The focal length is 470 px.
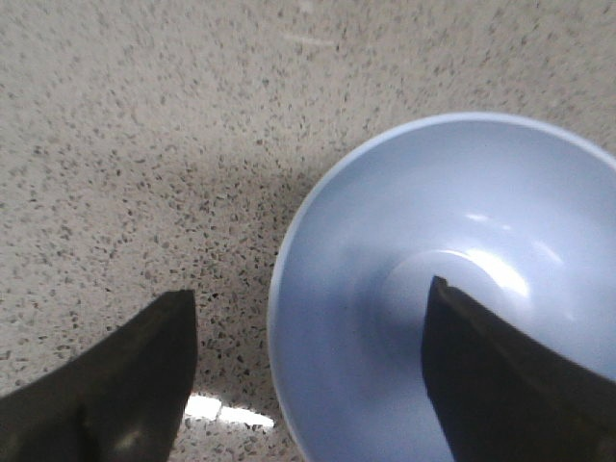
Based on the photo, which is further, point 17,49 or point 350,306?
point 17,49

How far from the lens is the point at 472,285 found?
19.5 centimetres

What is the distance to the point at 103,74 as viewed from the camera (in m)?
0.22

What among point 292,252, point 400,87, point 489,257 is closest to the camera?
point 292,252

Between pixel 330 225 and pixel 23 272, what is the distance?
13.2 cm

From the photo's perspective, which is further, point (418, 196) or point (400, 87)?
point (400, 87)

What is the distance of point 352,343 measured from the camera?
180mm

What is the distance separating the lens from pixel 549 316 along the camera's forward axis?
0.621ft

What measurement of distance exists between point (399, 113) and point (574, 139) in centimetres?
7.9

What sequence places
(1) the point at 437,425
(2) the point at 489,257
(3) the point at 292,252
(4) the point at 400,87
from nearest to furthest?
1. (3) the point at 292,252
2. (1) the point at 437,425
3. (2) the point at 489,257
4. (4) the point at 400,87

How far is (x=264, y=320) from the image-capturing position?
195 millimetres

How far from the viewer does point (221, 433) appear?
0.19 metres

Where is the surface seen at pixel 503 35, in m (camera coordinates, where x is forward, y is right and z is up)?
(0.223, 0.092, 0.082)

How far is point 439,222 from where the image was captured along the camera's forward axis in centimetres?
19.3

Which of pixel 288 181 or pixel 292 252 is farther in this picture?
pixel 288 181

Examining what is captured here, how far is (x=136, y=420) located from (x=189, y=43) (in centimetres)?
18.3

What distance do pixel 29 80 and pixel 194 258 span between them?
0.374ft

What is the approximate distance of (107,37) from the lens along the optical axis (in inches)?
8.77

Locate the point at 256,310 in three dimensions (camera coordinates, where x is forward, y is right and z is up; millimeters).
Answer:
(196, -22, -42)

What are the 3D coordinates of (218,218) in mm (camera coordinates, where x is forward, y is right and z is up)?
(204, -39, -4)

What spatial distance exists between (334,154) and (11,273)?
146mm

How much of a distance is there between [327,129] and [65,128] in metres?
0.12

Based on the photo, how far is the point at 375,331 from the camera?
190 mm
